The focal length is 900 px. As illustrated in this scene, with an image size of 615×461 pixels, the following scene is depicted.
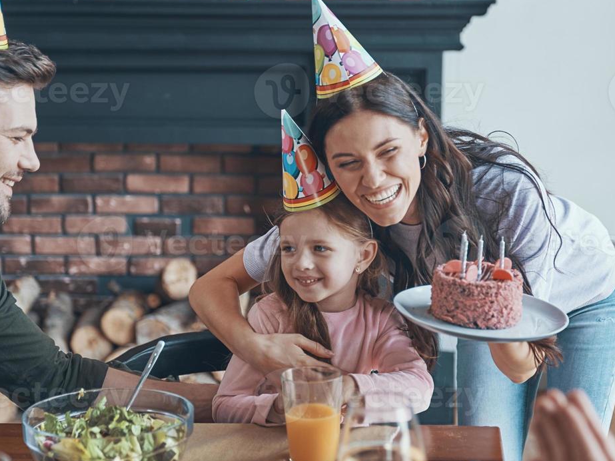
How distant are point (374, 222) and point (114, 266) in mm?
1958

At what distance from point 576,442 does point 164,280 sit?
2.80m

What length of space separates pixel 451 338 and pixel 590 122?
1.28 metres

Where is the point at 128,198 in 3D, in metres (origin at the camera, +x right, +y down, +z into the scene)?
(-0.71, -0.12, 3.56)

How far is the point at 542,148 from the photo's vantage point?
3.51 m

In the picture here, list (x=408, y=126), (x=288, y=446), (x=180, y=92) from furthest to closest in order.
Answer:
1. (x=180, y=92)
2. (x=408, y=126)
3. (x=288, y=446)

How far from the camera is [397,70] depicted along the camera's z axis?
10.6ft

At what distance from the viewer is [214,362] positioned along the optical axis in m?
2.09

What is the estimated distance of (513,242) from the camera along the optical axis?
1.87m

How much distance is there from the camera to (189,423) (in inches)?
51.9

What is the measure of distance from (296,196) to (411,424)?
98cm

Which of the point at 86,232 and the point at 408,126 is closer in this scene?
the point at 408,126

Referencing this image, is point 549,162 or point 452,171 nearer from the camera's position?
point 452,171

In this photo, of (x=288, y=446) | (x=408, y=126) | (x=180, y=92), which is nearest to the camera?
(x=288, y=446)

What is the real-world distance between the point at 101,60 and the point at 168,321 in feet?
3.23

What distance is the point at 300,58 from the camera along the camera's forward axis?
10.6 feet

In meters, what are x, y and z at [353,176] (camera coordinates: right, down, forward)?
(0.09, -0.11, 1.80)

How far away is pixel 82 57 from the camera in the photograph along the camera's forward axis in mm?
3268

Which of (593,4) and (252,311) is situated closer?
(252,311)

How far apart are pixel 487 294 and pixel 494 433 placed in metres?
0.26

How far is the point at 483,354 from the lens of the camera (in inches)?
83.2

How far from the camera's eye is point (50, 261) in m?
3.60

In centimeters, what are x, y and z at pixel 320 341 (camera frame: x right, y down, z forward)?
(3, 24, 195)
